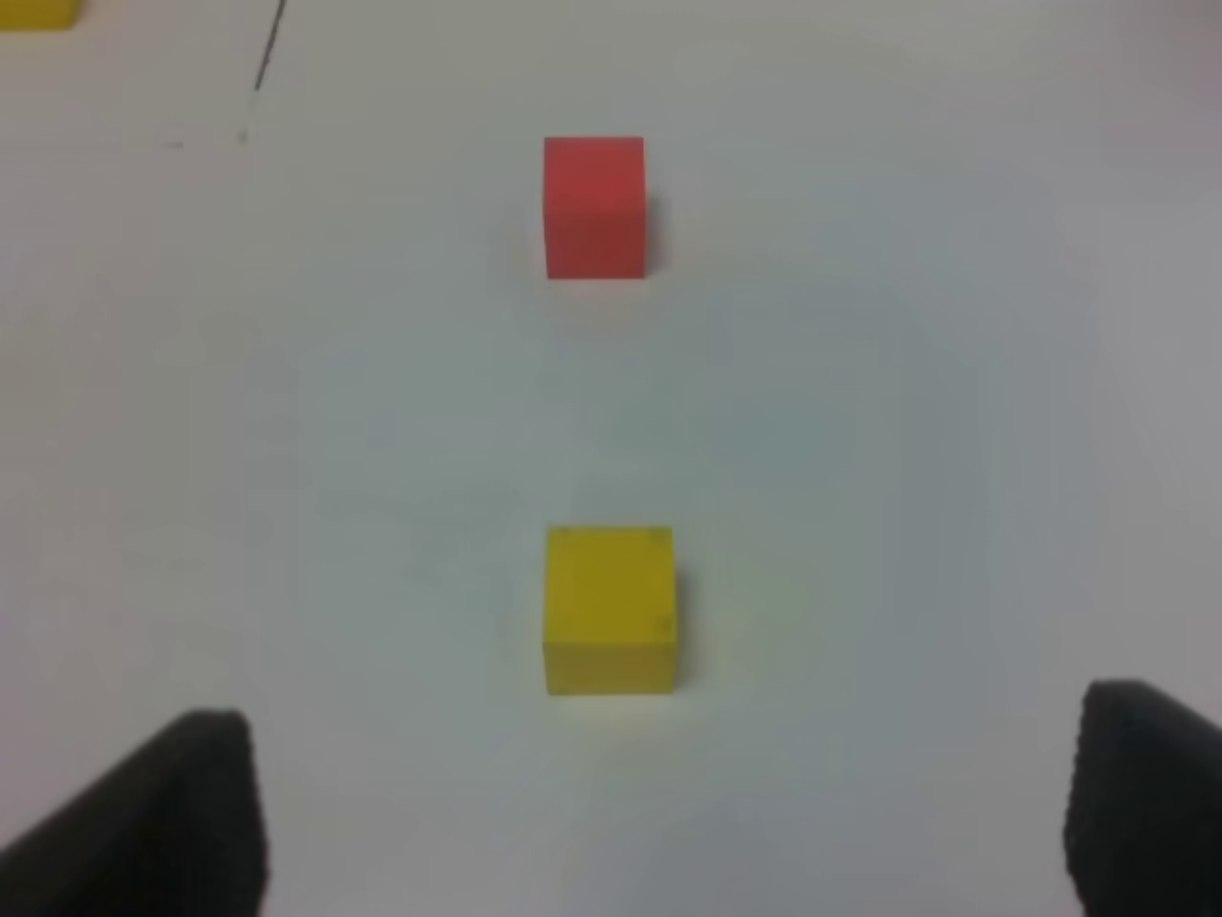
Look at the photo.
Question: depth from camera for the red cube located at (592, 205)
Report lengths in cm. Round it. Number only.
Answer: 44

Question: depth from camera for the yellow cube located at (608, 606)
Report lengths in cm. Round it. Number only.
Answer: 35

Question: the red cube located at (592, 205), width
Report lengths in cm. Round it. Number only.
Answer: 4

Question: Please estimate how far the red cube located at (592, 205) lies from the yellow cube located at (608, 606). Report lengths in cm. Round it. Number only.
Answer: 17

